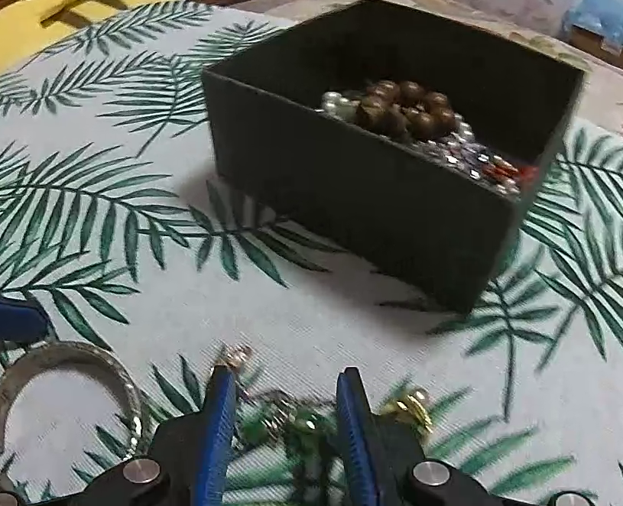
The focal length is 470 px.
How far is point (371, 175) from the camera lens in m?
0.149

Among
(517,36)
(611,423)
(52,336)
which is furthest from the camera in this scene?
(517,36)

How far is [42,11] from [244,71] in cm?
58.1

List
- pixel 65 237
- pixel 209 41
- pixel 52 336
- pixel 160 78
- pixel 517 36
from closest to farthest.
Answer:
pixel 52 336 < pixel 65 237 < pixel 160 78 < pixel 209 41 < pixel 517 36

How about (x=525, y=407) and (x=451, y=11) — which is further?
(x=451, y=11)

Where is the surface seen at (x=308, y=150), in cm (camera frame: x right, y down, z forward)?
(-0.1, -3.5, 16.1)

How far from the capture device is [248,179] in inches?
7.69

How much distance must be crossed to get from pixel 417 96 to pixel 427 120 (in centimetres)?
2.3

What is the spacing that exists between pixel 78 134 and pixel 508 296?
0.786 ft

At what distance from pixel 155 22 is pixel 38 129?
16.9 centimetres

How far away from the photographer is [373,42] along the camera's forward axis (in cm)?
24.6

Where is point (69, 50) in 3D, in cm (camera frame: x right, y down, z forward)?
(-20.2, -17.5, 33.6)

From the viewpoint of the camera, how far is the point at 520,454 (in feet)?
0.422

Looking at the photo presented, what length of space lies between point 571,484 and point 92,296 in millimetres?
184

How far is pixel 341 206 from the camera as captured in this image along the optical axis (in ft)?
0.553

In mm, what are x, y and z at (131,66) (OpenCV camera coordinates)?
(-127, -135, 302)

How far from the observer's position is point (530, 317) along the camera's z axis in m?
0.163

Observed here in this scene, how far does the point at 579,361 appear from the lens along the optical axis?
0.150m

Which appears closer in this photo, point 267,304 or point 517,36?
point 267,304

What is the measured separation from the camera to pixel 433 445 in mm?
132

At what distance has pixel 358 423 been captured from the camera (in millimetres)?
97

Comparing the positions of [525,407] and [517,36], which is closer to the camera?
[525,407]

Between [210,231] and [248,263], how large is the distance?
2.4cm
